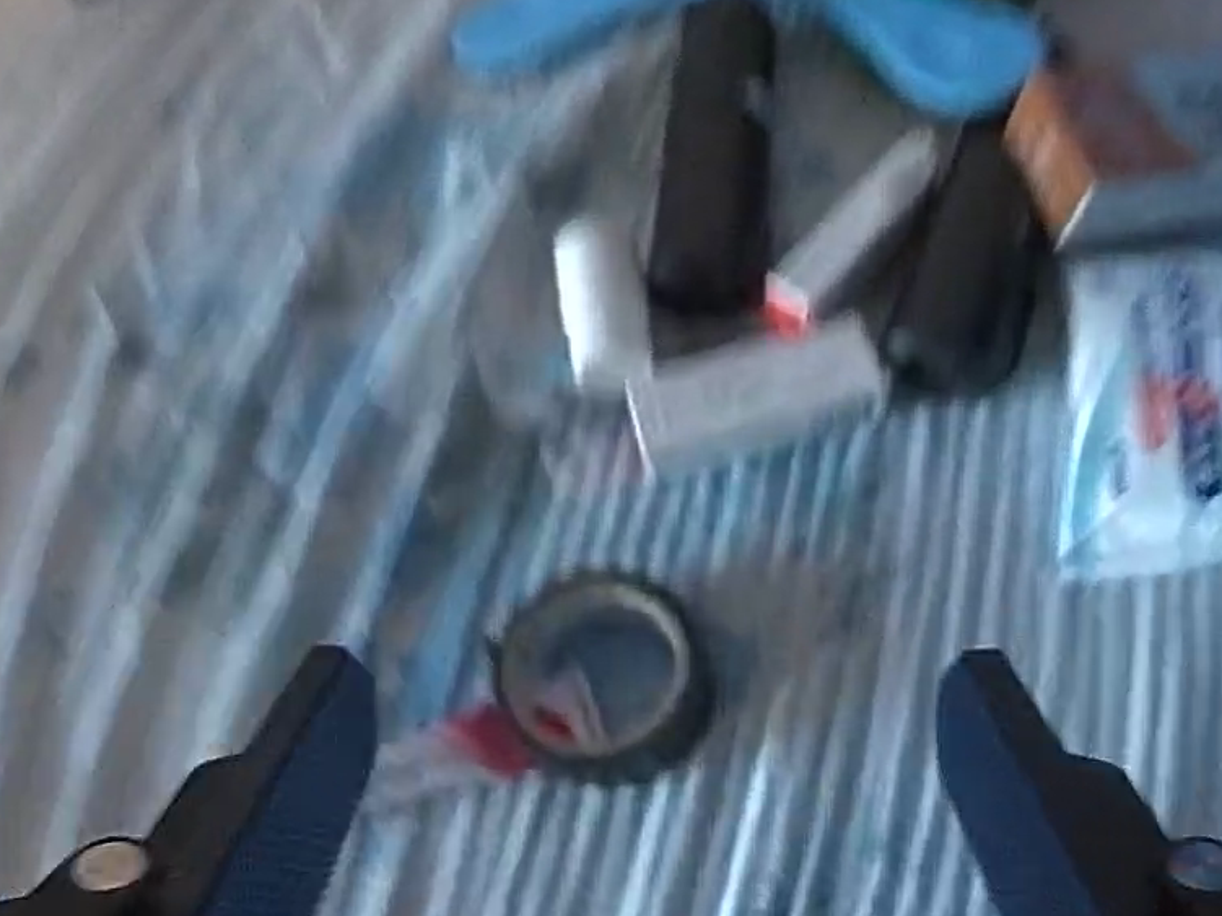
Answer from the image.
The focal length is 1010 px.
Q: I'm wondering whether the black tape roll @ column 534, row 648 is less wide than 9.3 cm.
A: Yes.
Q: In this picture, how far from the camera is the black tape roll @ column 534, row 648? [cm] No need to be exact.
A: ~26 cm.
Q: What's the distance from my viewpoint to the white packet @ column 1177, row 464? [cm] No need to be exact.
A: ~24 cm.
